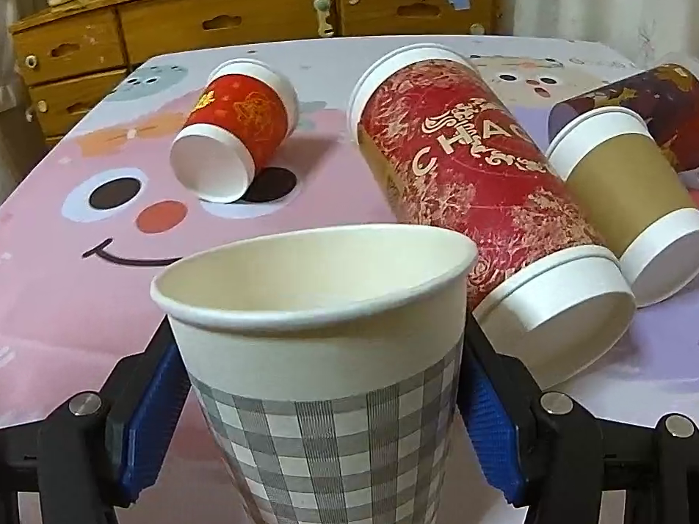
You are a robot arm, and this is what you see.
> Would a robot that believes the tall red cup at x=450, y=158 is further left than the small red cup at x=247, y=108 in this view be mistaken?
yes
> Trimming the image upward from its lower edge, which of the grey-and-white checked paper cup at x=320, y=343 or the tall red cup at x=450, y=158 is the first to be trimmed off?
the grey-and-white checked paper cup
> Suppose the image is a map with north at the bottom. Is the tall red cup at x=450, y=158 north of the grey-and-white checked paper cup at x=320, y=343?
no
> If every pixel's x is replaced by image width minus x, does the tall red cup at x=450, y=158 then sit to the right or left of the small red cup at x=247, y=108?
left
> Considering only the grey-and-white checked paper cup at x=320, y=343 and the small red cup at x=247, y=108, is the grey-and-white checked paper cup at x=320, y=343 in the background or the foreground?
the foreground
